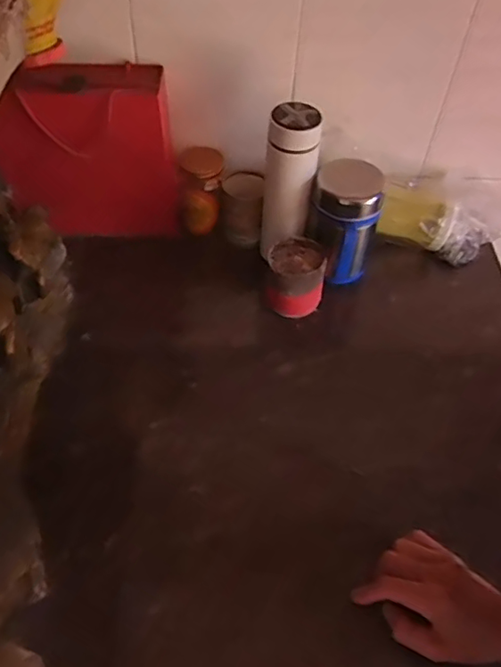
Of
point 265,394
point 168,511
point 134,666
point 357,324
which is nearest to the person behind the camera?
point 134,666

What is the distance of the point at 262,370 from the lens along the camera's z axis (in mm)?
716

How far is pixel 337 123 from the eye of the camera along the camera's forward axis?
2.553 ft

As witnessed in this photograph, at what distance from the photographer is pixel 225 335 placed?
750mm

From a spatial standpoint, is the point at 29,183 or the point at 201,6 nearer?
the point at 201,6

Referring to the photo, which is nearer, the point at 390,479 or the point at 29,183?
the point at 390,479

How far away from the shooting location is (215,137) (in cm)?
81.4

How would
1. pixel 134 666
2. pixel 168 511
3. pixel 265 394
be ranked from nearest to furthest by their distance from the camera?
pixel 134 666
pixel 168 511
pixel 265 394

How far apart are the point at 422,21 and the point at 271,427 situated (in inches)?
20.63

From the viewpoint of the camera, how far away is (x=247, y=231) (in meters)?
0.824

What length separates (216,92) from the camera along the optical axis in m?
0.758

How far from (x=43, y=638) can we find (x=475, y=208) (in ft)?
2.649

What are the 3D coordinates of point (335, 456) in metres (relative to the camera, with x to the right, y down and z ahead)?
(0.096, 0.139, 0.652)

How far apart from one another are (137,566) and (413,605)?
0.870 ft

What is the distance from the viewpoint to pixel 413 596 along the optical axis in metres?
0.517

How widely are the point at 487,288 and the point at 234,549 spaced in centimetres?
50.4

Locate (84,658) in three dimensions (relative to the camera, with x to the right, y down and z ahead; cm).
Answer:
(-15.1, 29.4, 52.2)

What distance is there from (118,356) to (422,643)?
45.1 centimetres

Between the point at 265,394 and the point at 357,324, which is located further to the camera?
the point at 357,324

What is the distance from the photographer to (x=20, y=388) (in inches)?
22.83

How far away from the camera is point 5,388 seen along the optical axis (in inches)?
21.84

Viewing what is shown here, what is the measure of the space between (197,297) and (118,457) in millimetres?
266

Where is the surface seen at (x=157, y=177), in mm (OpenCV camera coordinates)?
(-122, -204, 730)
